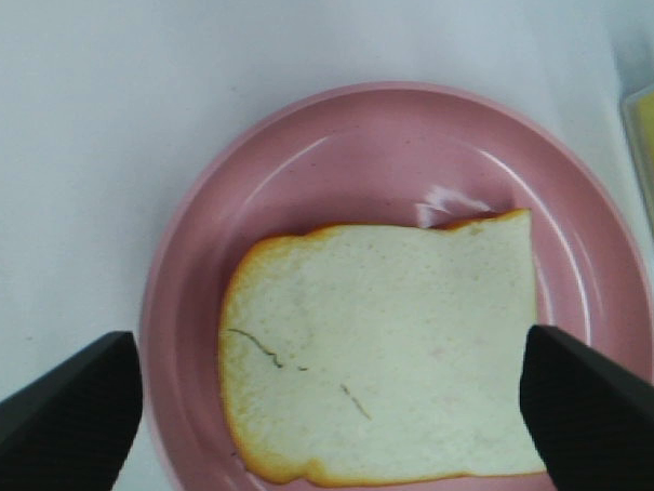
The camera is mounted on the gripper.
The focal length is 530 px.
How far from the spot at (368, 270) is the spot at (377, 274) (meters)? 0.004
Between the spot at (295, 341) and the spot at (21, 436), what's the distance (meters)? 0.132
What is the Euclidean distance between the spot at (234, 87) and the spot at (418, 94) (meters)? 0.079
